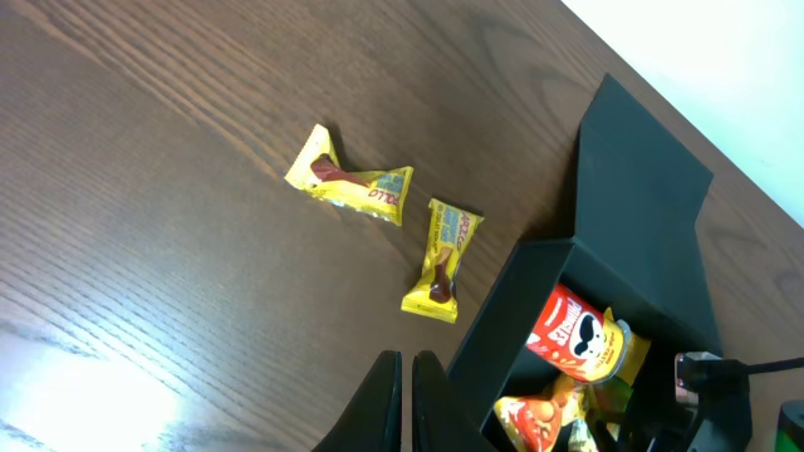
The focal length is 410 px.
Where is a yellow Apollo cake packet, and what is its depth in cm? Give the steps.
Position in the image: (367, 190)
Endpoints: (300, 153), (404, 201)
Size in the image = sqrt((404 - 300)^2 + (201 - 153)^2) = 115 px
Actual size ≈ 9.6 cm
Distance from the camera = focal length * actual size / size in the image = 410 * 9.6 / 115 = 34.2 cm
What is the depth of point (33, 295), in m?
0.29
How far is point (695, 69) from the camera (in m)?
0.46
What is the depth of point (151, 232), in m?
0.31
